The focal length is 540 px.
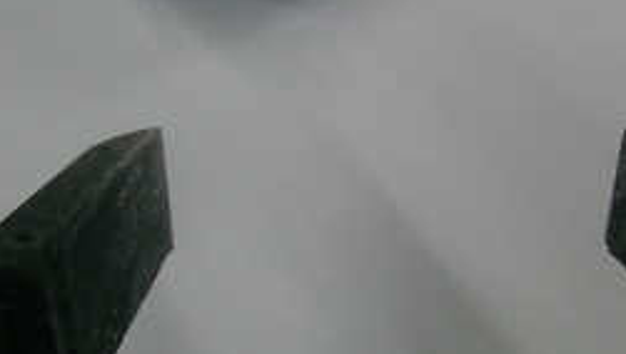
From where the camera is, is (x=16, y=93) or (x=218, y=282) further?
(x=16, y=93)

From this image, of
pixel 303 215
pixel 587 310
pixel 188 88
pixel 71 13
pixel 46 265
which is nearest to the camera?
pixel 46 265

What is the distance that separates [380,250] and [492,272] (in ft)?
0.11

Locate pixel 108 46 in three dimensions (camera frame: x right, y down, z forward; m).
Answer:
(-0.079, -0.051, 0.212)

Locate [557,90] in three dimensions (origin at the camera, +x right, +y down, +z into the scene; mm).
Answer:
(85, -30, 181)

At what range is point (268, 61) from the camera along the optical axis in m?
0.20

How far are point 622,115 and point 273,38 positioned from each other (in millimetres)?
127

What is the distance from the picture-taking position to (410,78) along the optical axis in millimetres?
190

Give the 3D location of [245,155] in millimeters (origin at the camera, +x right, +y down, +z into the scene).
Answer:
(-22, -7, 182)

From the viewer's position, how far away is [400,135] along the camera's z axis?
179mm

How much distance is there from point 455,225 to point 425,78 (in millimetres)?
56

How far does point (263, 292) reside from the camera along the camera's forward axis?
6.29 inches

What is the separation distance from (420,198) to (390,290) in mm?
30

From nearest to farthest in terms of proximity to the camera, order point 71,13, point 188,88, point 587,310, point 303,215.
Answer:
point 587,310
point 303,215
point 188,88
point 71,13

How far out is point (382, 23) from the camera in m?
0.20

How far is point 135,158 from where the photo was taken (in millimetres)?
86

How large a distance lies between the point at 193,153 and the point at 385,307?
8.1cm

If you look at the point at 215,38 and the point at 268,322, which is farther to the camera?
the point at 215,38

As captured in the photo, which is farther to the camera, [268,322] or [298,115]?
[298,115]

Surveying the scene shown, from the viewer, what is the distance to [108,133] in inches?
7.57

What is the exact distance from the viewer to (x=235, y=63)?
202 millimetres

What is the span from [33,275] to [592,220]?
14.8 centimetres

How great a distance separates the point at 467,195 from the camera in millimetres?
167
